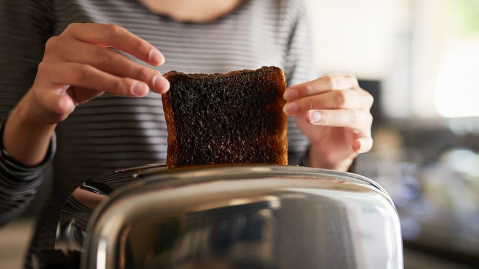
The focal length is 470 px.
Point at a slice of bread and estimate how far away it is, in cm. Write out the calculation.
Location: (226, 118)
Edge pixels: (167, 120), (285, 115)
Size in the image = sqrt((285 - 167)^2 + (120 - 115)^2) = 118 px
Physical size ≈ 10.5 cm
Distance = focal length * physical size / size in the image = 470 * 10.5 / 118 = 41.8 cm
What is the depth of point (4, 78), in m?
0.558
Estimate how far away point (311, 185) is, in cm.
36.2
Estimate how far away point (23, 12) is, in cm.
55.7
